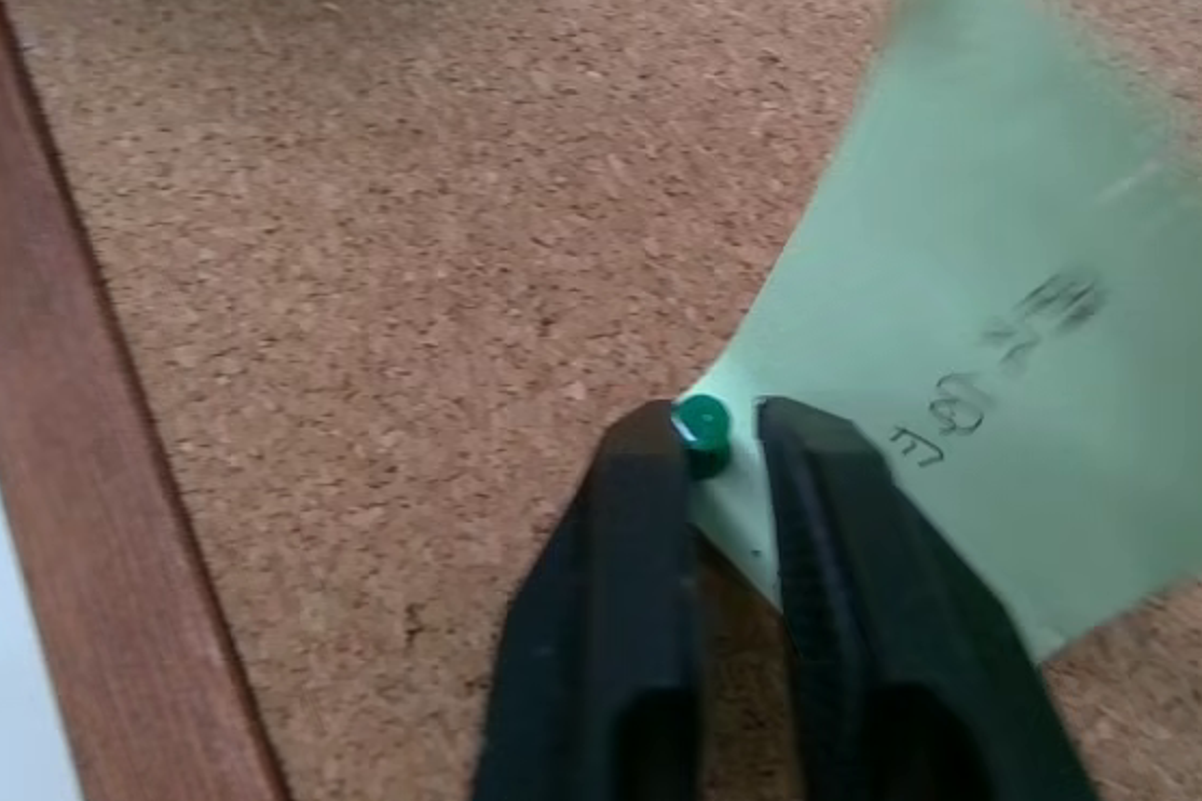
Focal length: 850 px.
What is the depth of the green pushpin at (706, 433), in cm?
10.4
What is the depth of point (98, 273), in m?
0.12
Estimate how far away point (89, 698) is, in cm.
9.4
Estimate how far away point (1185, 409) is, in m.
0.07
